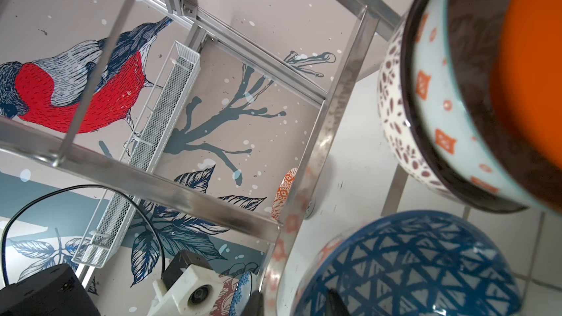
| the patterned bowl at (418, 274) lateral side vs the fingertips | right |
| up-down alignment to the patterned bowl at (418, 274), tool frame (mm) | down by 26 |
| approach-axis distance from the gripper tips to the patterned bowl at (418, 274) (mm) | 34 |
